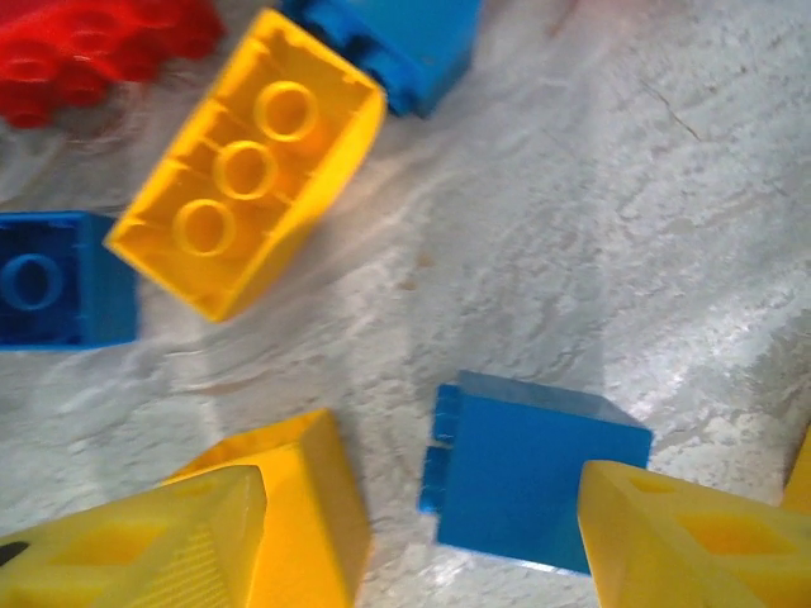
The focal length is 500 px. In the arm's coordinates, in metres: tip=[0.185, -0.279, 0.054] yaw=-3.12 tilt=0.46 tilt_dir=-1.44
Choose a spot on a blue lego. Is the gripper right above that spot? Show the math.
Blue lego: at (412, 44)
Spot straight below the gripper: (426, 439)
Error right in the image ~ -0.001 m
Error up in the image ~ 0.087 m
Image right, in the arm's axes = (cos(yaw), sin(yaw)) = (cos(-3.12), sin(-3.12)) = (-1.000, -0.022)
Image up, in the arm's axes = (-sin(yaw), cos(yaw)) = (0.022, -1.000)
Move = error right * image right + error up * image up = -0.001 * (-1.000, -0.022) + 0.087 * (0.022, -1.000) = (0.003, -0.087) m
Goal = tip + move = (0.185, -0.279) + (0.003, -0.087) = (0.188, -0.366) m
Distance to move = sqrt(0.003**2 + (-0.087)**2) = 0.087 m
Lined up (within 0.02 m)? 0.087 >= 0.02, so no
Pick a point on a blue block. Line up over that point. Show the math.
Blue block: at (66, 290)
Spot straight below the gripper: (426, 439)
Error right in the image ~ -0.087 m
Error up in the image ~ 0.039 m
Image right, in the arm's axes = (cos(yaw), sin(yaw)) = (cos(-3.12), sin(-3.12)) = (-1.000, -0.022)
Image up, in the arm's axes = (-sin(yaw), cos(yaw)) = (0.022, -1.000)
Move = error right * image right + error up * image up = -0.087 * (-1.000, -0.022) + 0.039 * (0.022, -1.000) = (0.088, -0.037) m
Goal = tip + move = (0.185, -0.279) + (0.088, -0.037) = (0.273, -0.316) m
Distance to move = sqrt(0.088**2 + (-0.037)**2) = 0.095 m
Lined up to begin with (within 0.02 m)? 0.095 >= 0.02, so no
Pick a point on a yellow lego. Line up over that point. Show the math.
Yellow lego: at (283, 129)
Spot straight below the gripper: (426, 439)
Error right in the image ~ -0.032 m
Error up in the image ~ 0.075 m
Image right, in the arm's axes = (cos(yaw), sin(yaw)) = (cos(-3.12), sin(-3.12)) = (-1.000, -0.022)
Image up, in the arm's axes = (-sin(yaw), cos(yaw)) = (0.022, -1.000)
Move = error right * image right + error up * image up = -0.032 * (-1.000, -0.022) + 0.075 * (0.022, -1.000) = (0.034, -0.074) m
Goal = tip + move = (0.185, -0.279) + (0.034, -0.074) = (0.219, -0.353) m
Distance to move = sqrt(0.034**2 + (-0.074)**2) = 0.081 m
Lined up to begin with (within 0.02 m)? 0.081 >= 0.02, so no
